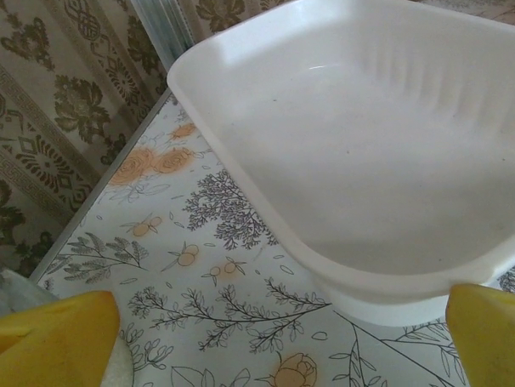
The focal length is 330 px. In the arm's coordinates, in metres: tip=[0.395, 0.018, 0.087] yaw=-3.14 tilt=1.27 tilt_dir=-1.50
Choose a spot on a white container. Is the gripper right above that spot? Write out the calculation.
White container: at (375, 122)
Going straight down, the gripper lands at: (315, 379)
Offset right in the picture ≈ 0.059 m
Offset up in the picture ≈ 0.162 m
Picture right, in the arm's axes = (cos(yaw), sin(yaw)) = (cos(-3.14), sin(-3.14)) = (-1.000, -0.002)
Picture up, in the arm's axes = (-sin(yaw), cos(yaw)) = (0.002, -1.000)
Move = offset right · picture right + offset up · picture up = 0.059 · (-1.000, -0.002) + 0.162 · (0.002, -1.000) = (-0.059, -0.162) m
Target = tip + move = (0.395, 0.018) + (-0.059, -0.162) = (0.336, -0.144) m
Length of the move = √((-0.059)² + (-0.162)²) = 0.172 m
Lined up (within 0.02 m)? 0.172 ≥ 0.02, so no
